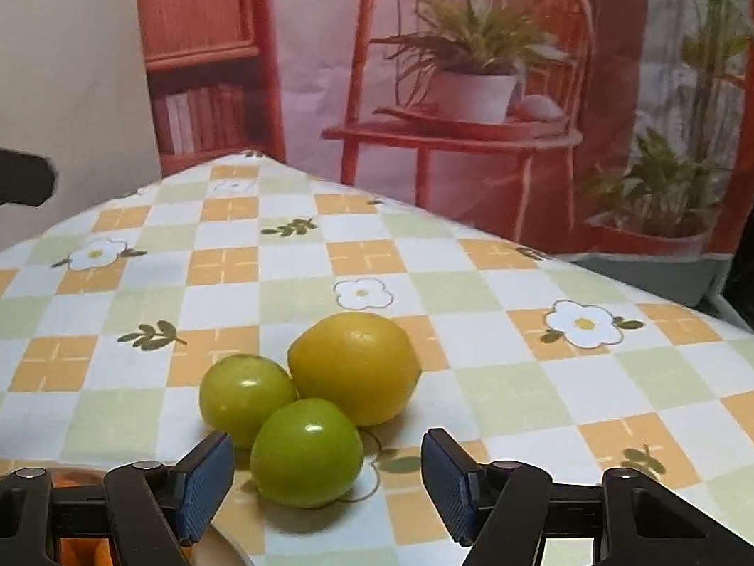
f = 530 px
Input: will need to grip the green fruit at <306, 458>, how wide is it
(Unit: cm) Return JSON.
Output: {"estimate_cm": 4.7}
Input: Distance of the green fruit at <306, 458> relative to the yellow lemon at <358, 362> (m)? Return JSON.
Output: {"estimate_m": 0.053}
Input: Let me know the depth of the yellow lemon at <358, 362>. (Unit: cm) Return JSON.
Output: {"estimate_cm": 24.0}
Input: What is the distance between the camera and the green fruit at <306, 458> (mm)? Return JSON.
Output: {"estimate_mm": 209}
